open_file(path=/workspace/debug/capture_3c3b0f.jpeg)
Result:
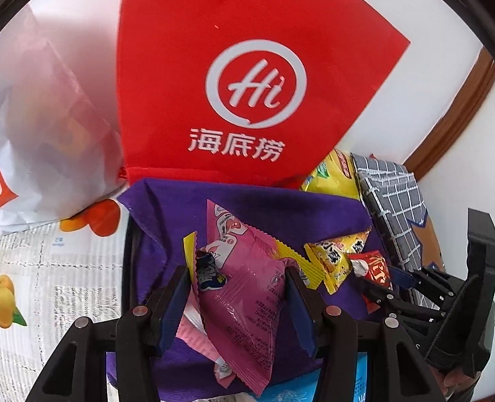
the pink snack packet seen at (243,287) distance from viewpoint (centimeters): 10.0
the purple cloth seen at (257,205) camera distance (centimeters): 25.8
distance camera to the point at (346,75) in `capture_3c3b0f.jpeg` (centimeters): 14.4
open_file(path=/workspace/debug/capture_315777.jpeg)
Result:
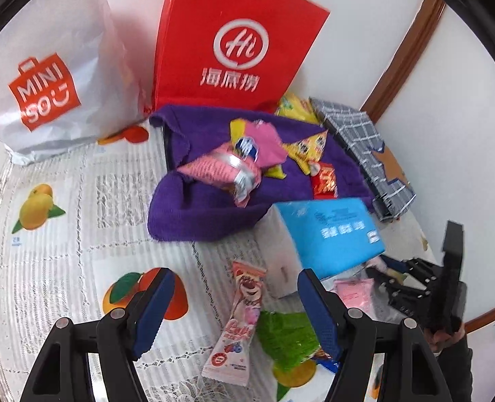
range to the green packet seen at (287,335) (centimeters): 14.7
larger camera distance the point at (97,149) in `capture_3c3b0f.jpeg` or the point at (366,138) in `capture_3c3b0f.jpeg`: point at (366,138) in `capture_3c3b0f.jpeg`
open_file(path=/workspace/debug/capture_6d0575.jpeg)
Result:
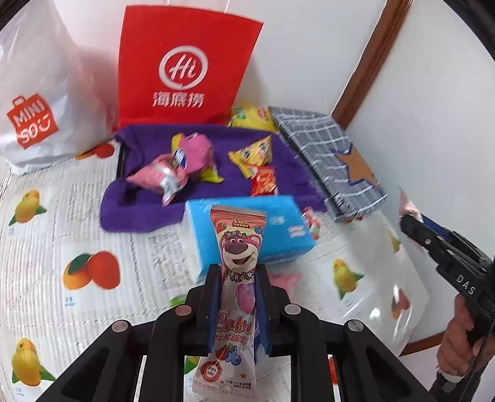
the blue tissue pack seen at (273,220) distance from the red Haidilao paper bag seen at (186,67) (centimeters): 29.1
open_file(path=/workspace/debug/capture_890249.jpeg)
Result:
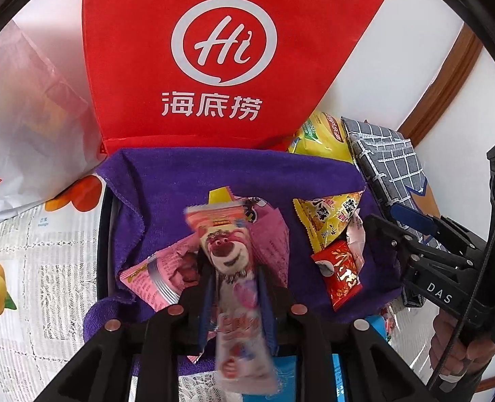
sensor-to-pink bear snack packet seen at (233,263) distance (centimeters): 10.7
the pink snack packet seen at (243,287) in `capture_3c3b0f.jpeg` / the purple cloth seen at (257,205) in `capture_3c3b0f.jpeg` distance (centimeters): 16.3
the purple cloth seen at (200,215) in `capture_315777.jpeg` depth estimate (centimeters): 18.8
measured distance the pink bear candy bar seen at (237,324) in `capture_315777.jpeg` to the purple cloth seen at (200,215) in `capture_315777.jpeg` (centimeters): 10.2
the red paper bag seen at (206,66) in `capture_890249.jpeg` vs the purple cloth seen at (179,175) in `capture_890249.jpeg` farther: purple cloth
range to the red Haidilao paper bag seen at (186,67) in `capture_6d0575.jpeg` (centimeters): 29.5
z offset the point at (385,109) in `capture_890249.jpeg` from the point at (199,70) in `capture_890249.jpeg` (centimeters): 24.6
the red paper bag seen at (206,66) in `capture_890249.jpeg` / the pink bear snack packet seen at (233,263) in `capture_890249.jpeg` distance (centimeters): 15.2
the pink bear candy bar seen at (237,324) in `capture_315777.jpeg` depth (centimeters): 15.0
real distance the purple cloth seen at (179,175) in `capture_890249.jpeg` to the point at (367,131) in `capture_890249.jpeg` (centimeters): 34.5
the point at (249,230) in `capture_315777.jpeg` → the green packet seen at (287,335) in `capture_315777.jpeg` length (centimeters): 12.4
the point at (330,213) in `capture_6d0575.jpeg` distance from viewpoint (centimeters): 39.9
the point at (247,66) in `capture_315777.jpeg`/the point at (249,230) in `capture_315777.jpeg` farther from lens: point at (247,66) in `capture_315777.jpeg`
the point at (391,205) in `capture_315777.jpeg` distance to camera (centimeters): 33.6
